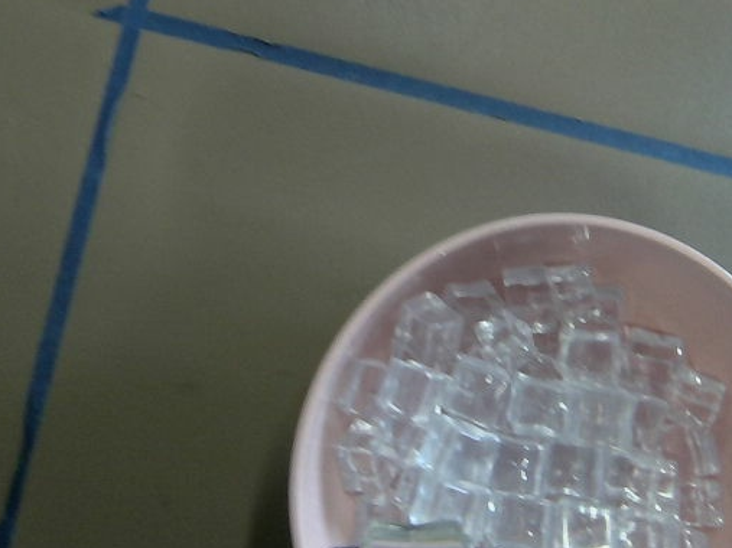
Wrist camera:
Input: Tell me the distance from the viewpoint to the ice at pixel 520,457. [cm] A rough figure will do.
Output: Measured from the camera, the ice at pixel 520,457 is 28 cm away.
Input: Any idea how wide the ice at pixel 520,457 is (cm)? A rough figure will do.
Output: The ice at pixel 520,457 is approximately 2 cm in width.
